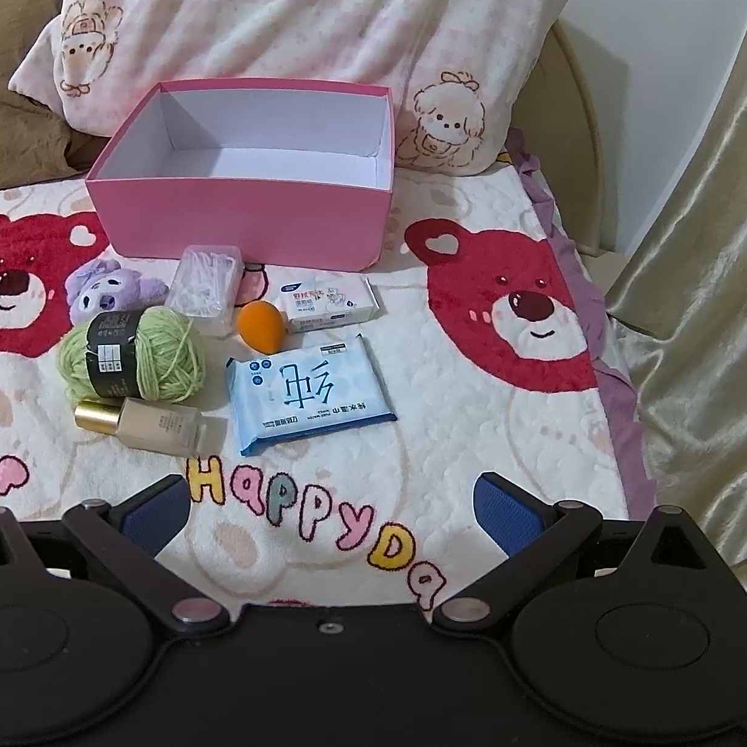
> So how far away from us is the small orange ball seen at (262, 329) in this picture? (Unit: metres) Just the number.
0.38
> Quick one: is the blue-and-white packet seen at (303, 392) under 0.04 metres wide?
No
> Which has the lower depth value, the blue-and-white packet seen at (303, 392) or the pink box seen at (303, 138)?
blue-and-white packet
